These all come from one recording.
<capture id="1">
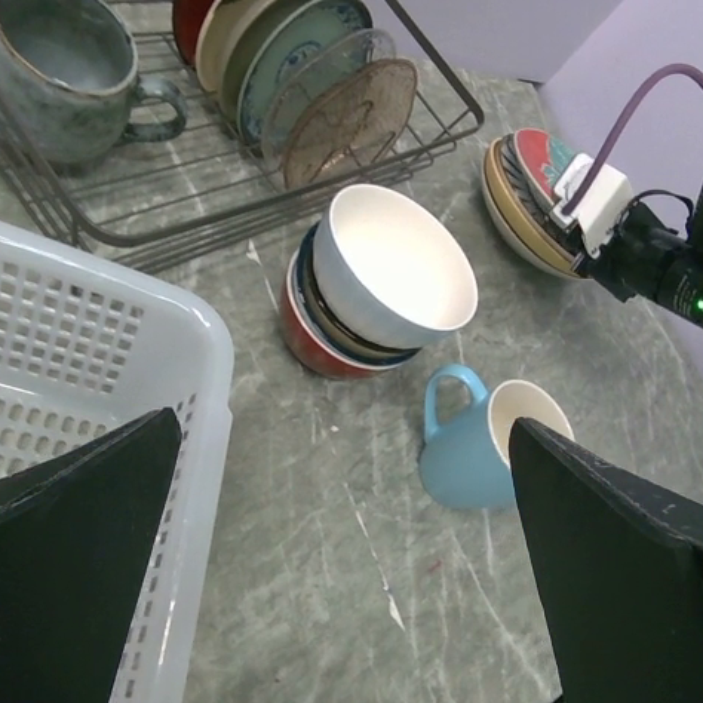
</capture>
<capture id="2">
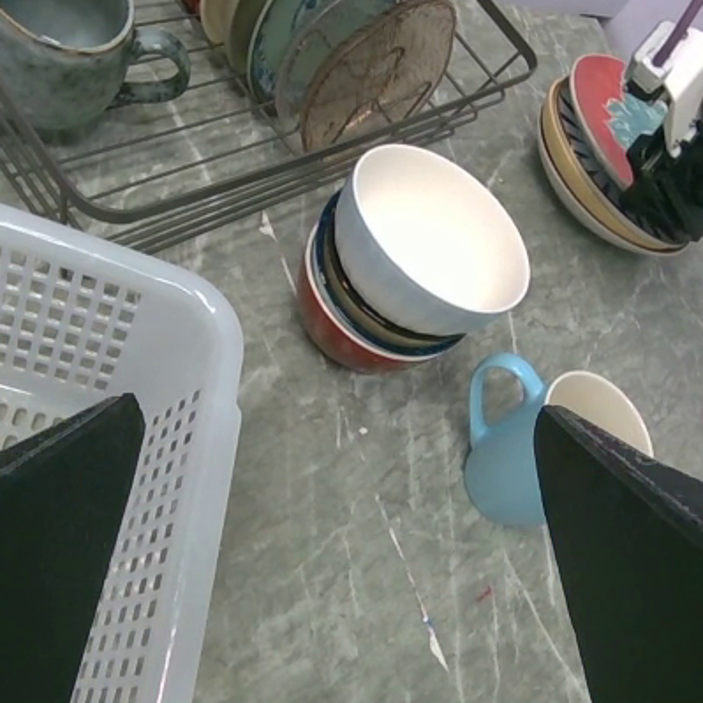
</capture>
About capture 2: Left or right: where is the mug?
left
